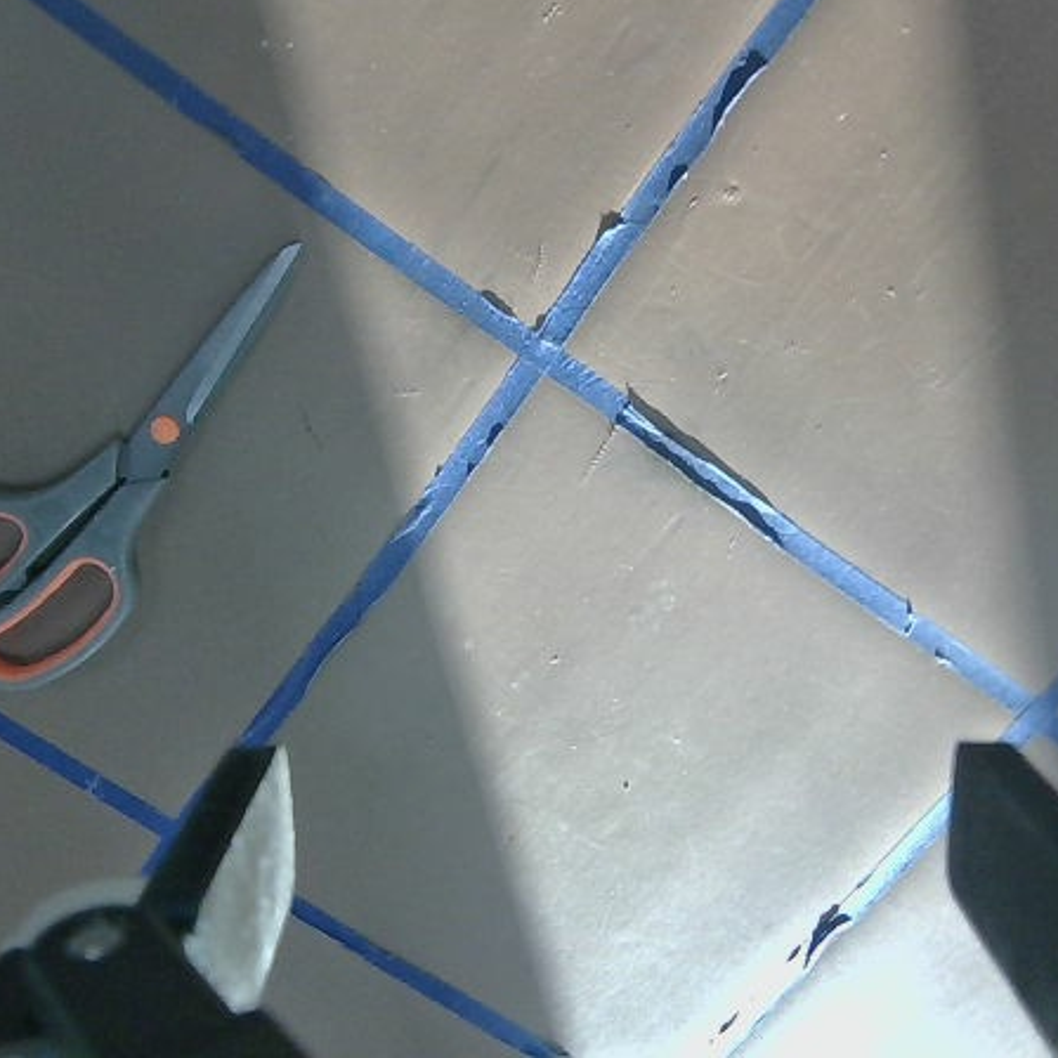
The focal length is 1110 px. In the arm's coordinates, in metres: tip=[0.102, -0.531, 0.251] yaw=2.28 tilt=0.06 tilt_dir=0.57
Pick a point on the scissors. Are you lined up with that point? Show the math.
Scissors: at (55, 544)
Spot straight below the gripper: (591, 422)
Error right in the image ≈ -0.191 m
Error up in the image ≈ -0.040 m
Image right, in the arm's axes = (cos(yaw), sin(yaw)) = (cos(2.28), sin(2.28)) = (-0.651, 0.759)
Image up, in the arm's axes = (-sin(yaw), cos(yaw)) = (-0.759, -0.651)
Move = error right × image right + error up × image up = -0.191 × (-0.651, 0.759) + (-0.040) × (-0.759, -0.651) = (0.155, -0.119) m
New position = tip + move = (0.102, -0.531) + (0.155, -0.119) = (0.257, -0.650) m
Length of the move = √(0.155² + (-0.119)²) = 0.195 m
Lined up (within 0.02 m)? 0.195 ≥ 0.02, so no
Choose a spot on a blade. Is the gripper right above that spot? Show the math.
Blade: at (180, 407)
Spot straight below the gripper: (591, 422)
Error right in the image ≈ -0.143 m
Error up in the image ≈ 0.009 m
Image right, in the arm's axes = (cos(yaw), sin(yaw)) = (cos(2.28), sin(2.28)) = (-0.651, 0.759)
Image up, in the arm's axes = (-sin(yaw), cos(yaw)) = (-0.759, -0.651)
Move = error right × image right + error up × image up = -0.143 × (-0.651, 0.759) + 0.009 × (-0.759, -0.651) = (0.086, -0.114) m
New position = tip + move = (0.102, -0.531) + (0.086, -0.114) = (0.188, -0.645) m
Length of the move = √(0.086² + (-0.114)²) = 0.143 m
Lined up (within 0.02 m)? 0.143 ≥ 0.02, so no
